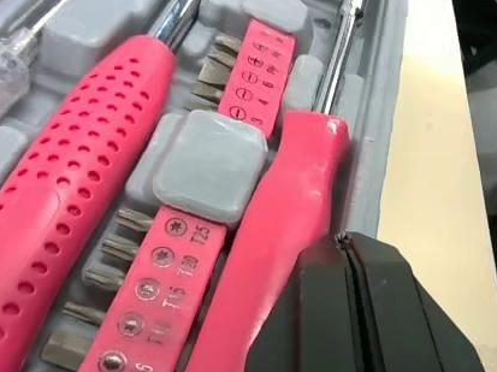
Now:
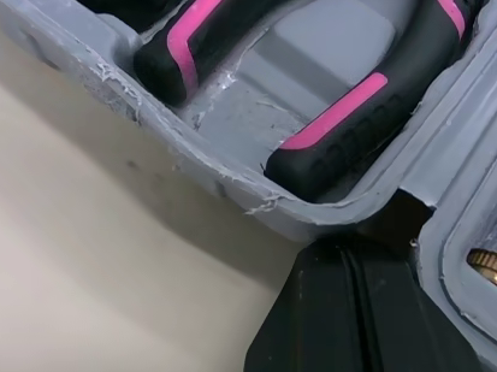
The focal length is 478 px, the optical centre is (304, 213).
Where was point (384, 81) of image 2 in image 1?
out of view
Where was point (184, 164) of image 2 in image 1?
out of view
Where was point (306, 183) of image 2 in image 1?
out of view
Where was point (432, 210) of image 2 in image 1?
out of view
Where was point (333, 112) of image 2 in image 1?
out of view
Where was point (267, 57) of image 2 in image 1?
out of view
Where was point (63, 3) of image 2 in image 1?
out of view
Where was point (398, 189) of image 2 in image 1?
out of view
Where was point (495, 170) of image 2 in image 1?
out of view
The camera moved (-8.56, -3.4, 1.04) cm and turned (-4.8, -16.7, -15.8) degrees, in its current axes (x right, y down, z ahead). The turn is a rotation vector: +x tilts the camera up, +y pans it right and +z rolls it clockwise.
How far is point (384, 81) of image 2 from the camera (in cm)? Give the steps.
In image 1: out of view, so can't triangulate
Depth by eye: about 9.8 cm
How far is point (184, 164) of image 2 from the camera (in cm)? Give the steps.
In image 1: out of view, so can't triangulate
Depth by eye: about 8.3 cm
